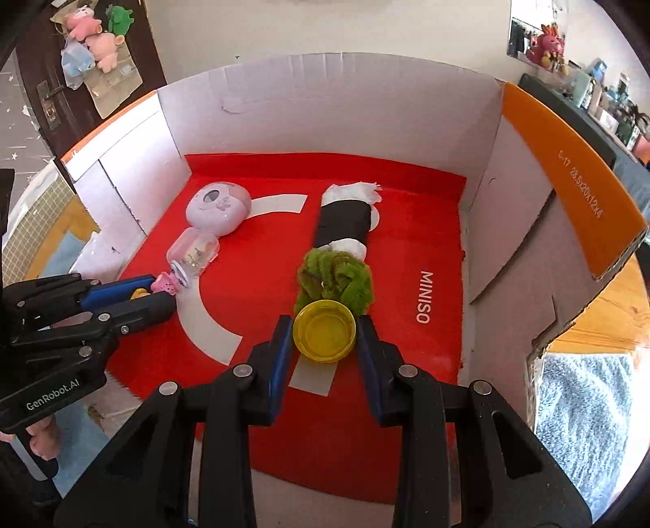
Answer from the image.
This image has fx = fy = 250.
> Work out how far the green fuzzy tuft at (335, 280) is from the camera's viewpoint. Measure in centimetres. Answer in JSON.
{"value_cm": 12}
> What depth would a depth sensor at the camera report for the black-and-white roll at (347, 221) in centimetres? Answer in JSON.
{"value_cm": 15}
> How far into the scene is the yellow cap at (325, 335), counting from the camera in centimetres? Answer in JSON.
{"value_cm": 12}
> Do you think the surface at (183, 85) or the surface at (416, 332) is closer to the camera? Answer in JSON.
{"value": "surface at (416, 332)"}
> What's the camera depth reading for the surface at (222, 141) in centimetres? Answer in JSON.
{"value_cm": 19}
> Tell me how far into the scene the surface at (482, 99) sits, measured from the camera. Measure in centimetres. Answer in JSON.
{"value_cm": 11}
